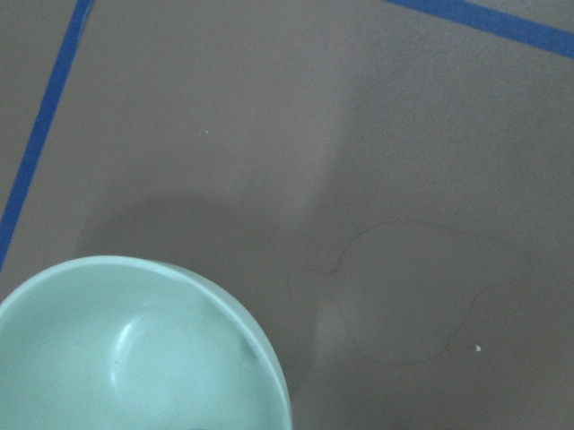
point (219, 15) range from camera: 207 mm
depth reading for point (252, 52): 205 mm
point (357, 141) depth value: 197 mm
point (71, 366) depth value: 191 mm
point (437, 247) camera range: 191 mm
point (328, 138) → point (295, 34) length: 53 mm
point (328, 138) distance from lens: 199 mm
